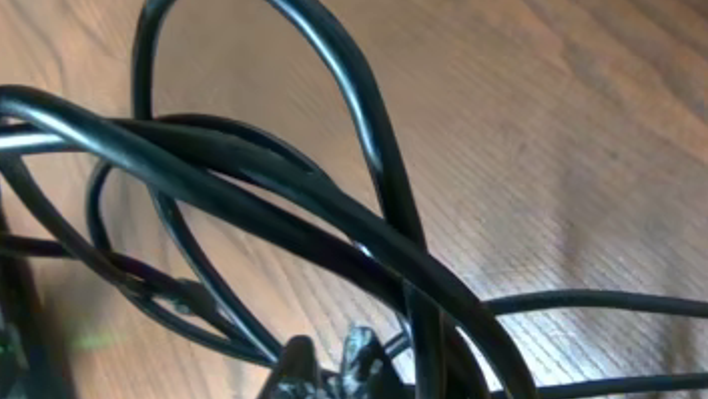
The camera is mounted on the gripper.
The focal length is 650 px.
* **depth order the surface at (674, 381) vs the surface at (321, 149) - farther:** surface at (321, 149)
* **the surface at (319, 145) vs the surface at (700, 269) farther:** surface at (319, 145)
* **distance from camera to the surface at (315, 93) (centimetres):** 36.6
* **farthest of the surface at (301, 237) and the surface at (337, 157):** surface at (337, 157)
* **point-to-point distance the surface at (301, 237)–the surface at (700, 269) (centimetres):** 19.2
